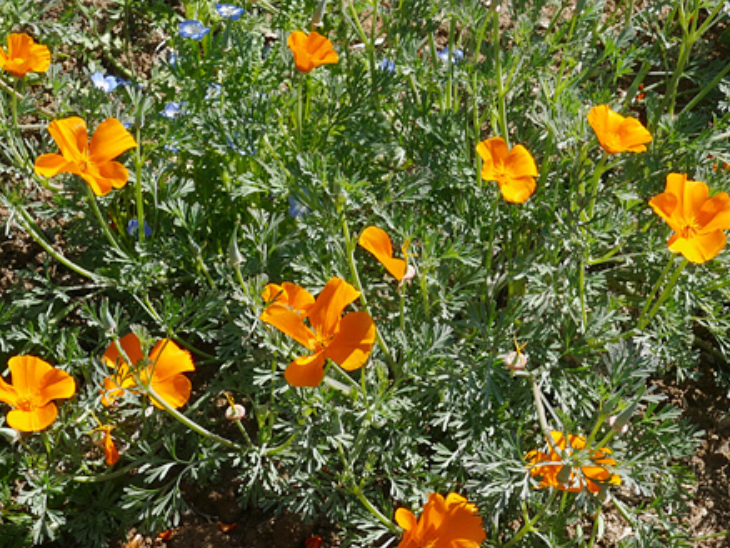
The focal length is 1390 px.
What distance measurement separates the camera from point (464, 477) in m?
2.09

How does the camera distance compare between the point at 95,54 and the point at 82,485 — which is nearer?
the point at 82,485

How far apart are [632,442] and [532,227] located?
1.22 ft

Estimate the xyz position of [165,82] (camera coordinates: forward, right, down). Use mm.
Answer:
(2355, -331, -322)

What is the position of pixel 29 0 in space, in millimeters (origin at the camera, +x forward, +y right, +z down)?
(2574, -607, -499)

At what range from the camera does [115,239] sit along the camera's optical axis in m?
2.20

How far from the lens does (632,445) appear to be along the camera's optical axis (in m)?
2.06

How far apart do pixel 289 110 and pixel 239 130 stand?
8 cm

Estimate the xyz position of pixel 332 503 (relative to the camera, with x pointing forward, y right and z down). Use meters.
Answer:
(2.05, -0.04, 0.33)

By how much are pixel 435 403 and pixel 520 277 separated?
0.74 ft

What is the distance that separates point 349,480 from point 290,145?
52 cm

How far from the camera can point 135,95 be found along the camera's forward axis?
7.30 feet

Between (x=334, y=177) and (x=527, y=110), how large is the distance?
0.37 meters

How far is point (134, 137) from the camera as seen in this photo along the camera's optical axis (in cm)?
216

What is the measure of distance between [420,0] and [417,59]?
10 centimetres

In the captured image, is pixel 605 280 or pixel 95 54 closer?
pixel 605 280

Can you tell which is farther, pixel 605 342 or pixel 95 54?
pixel 95 54

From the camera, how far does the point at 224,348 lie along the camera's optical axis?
2.17 metres

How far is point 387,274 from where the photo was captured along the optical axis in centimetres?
216

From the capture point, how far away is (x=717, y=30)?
2684mm

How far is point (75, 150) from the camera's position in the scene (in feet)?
6.44
